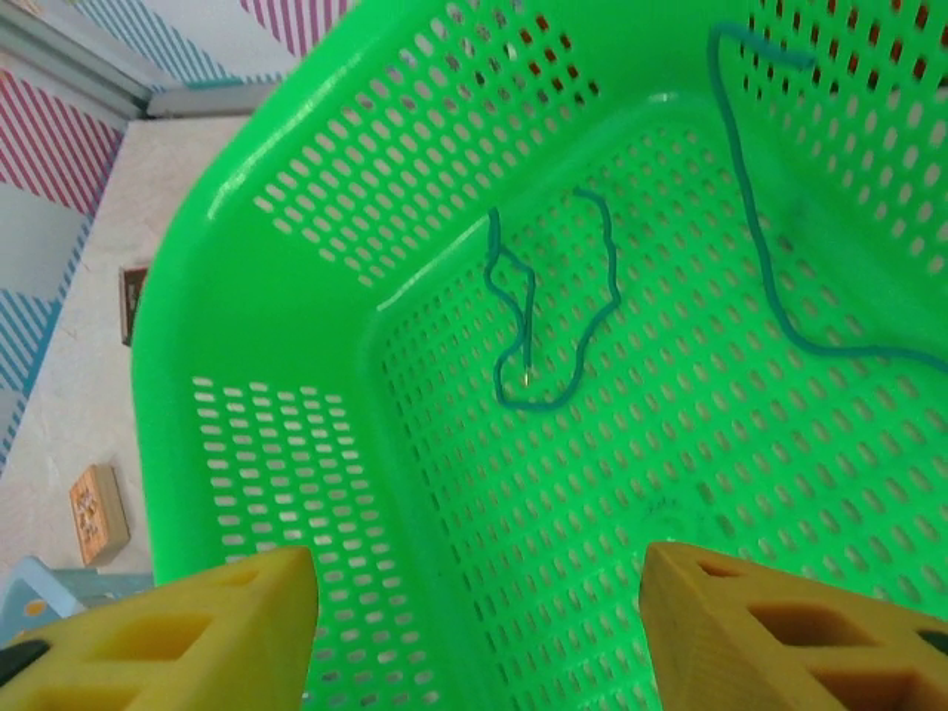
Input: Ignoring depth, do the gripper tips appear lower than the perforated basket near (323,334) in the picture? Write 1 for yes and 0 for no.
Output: 1.
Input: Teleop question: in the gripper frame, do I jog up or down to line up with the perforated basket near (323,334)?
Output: Down.
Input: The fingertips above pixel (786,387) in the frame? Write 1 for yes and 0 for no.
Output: 0.
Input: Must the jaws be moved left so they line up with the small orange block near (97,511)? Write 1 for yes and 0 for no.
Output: 1
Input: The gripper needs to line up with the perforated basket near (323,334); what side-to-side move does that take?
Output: Left by 6.9 centimetres.
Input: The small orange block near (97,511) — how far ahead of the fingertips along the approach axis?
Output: 21.8 centimetres.
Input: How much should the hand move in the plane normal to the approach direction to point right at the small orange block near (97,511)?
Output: Left by 23.9 centimetres, down by 17.8 centimetres.
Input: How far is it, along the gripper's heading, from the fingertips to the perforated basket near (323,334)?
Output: 18.0 centimetres.
